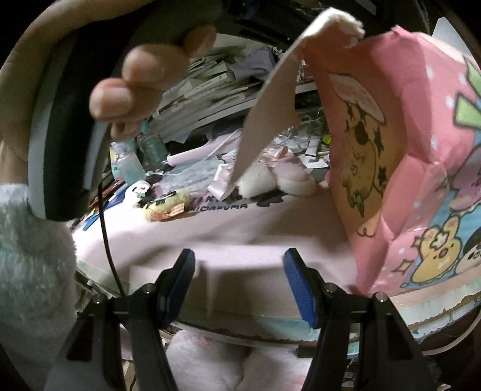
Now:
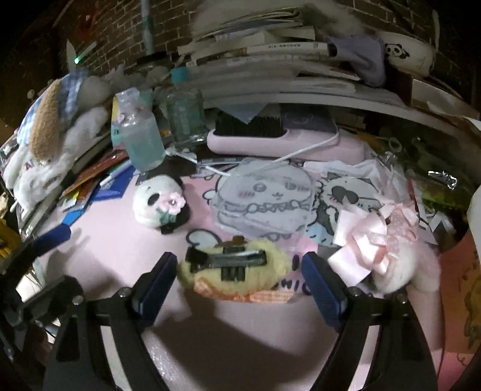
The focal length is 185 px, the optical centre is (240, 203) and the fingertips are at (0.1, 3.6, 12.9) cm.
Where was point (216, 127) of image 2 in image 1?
[171, 151]
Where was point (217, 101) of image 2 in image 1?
[171, 136]
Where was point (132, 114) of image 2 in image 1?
[122, 153]
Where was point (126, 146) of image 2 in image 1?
[122, 174]
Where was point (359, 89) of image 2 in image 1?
[249, 94]
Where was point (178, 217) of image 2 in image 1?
[147, 197]
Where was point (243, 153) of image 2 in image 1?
[187, 161]
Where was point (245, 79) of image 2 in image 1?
[184, 117]
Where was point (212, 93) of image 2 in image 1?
[166, 132]
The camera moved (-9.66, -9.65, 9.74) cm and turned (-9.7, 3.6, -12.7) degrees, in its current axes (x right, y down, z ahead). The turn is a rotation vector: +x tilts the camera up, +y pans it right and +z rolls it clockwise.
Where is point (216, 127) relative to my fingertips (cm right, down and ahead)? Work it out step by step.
Match in image 1: (171, 151)
Lens distortion: too large to triangulate
Depth by eye ≈ 20.8 cm
Right of the camera ≈ -2.9 cm
Down from the camera ≈ -9.2 cm
From the fingertips = (right, down, depth) − fingertips = (-2.9, -9.2, 20.8) − (0.1, 3.6, 12.9) = (-3.0, -12.8, 7.9) cm
Between the fingers? no
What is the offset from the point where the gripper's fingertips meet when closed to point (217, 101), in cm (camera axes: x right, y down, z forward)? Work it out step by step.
Match in image 1: (171, 136)
Lens distortion: too large to triangulate
Depth by eye ≈ 21.3 cm
Right of the camera ≈ -3.0 cm
Down from the camera ≈ -13.3 cm
From the fingertips = (right, down, depth) − fingertips = (-3.0, -13.3, 21.3) − (0.1, 3.6, 12.9) = (-3.1, -16.9, 8.4) cm
Between the fingers? no
